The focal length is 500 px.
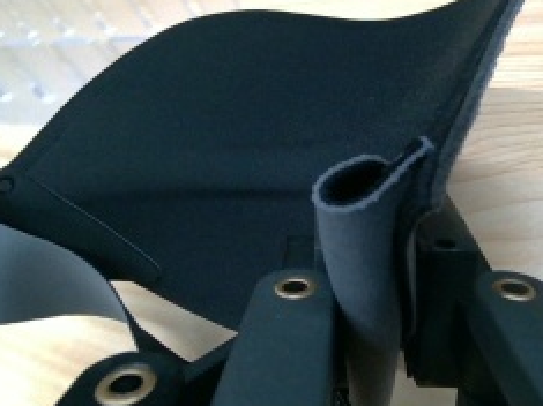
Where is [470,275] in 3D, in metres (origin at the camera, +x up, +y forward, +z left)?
(-0.011, 0.075, -0.031)

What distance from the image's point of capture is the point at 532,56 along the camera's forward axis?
9.03 inches

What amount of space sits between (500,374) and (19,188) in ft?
0.572

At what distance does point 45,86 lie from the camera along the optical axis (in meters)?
0.303

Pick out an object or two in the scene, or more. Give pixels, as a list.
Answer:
- grey strap (28, 271)
- black pouch (239, 146)

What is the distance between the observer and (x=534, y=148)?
0.653 feet

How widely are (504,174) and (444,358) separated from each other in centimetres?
14.1

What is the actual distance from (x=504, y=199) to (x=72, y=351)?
7.43 inches

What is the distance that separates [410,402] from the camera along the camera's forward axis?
162 mm

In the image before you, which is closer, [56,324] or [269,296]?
[269,296]

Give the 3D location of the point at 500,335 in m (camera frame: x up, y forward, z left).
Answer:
(-0.017, 0.062, -0.030)

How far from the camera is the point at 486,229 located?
7.30 inches

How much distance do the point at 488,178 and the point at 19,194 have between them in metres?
0.177

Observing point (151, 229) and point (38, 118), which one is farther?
point (38, 118)

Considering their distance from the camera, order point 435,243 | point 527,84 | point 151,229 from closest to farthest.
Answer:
point 435,243 < point 151,229 < point 527,84

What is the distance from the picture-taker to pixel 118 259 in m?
0.181

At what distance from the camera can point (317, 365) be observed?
6.0 centimetres

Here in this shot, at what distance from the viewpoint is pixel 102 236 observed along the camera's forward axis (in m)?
0.183
